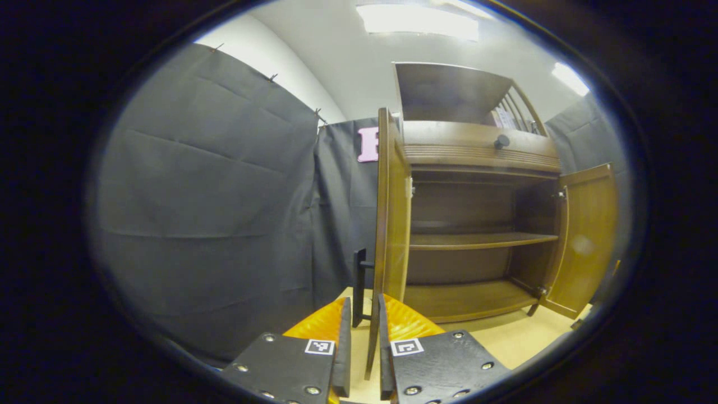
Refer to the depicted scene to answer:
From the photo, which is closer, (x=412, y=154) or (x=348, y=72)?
(x=412, y=154)

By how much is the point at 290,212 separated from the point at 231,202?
1.656 ft

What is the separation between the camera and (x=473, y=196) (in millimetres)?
789

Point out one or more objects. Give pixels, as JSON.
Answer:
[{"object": "dark bar handle", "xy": [359, 286]}]

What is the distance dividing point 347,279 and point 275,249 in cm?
68.9

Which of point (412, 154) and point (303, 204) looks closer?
point (412, 154)

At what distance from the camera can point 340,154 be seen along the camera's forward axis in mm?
1712

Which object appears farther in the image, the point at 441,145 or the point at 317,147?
the point at 317,147

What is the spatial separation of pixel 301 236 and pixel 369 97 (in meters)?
2.445

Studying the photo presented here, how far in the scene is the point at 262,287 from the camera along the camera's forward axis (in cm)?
91.1

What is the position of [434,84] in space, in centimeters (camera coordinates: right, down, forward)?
(45.3, -80.6, 75.6)

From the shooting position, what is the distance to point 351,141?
5.652 feet

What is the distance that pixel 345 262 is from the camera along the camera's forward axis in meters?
1.455

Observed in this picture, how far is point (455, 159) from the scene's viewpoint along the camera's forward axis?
1.620ft

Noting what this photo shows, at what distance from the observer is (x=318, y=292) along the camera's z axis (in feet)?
4.569

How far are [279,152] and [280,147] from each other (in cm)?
4.8

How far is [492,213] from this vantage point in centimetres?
75.6

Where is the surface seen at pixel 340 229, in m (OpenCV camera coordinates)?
(-0.141, 0.237, 1.492)
